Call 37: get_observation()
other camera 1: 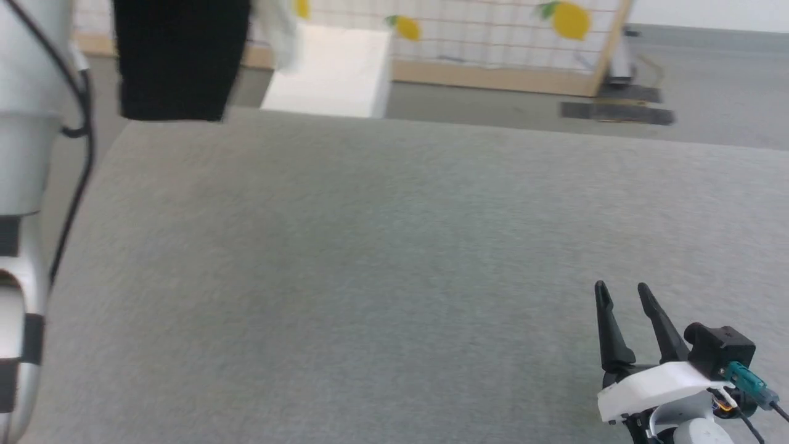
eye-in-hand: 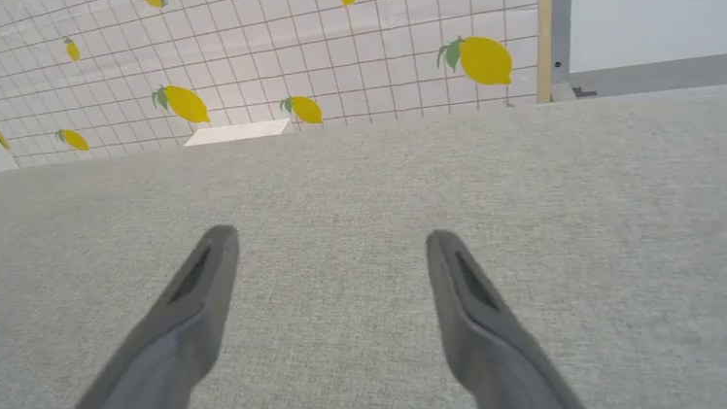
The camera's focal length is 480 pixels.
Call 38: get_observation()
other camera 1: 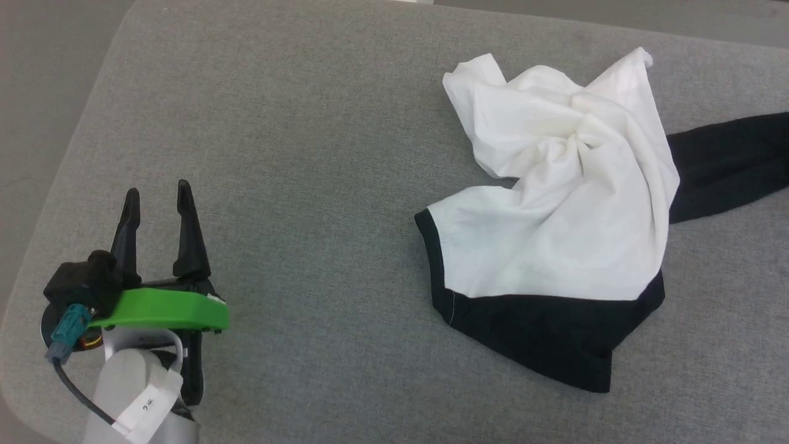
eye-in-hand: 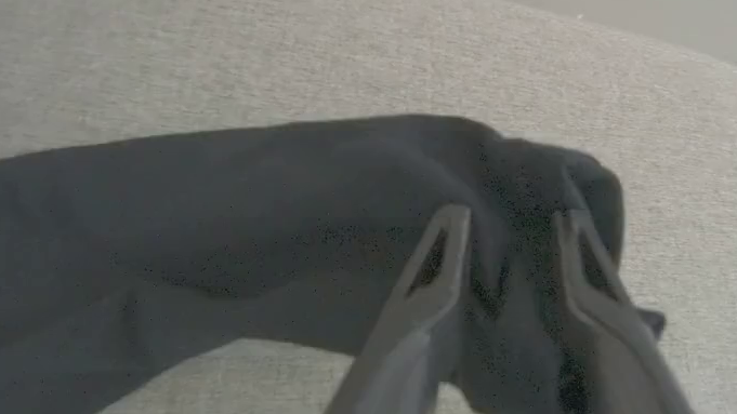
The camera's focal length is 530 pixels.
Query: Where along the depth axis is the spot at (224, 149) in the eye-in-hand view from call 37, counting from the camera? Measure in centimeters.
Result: 39.5 cm
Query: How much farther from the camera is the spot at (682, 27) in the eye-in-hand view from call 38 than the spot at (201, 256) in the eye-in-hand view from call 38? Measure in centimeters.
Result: 52.8 cm
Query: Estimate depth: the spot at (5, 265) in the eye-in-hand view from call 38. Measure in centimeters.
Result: 17.4 cm
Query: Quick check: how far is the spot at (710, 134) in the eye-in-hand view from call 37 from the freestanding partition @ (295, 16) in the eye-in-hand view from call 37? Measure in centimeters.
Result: 68.6 cm
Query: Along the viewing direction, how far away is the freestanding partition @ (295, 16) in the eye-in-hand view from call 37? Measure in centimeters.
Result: 82.3 cm
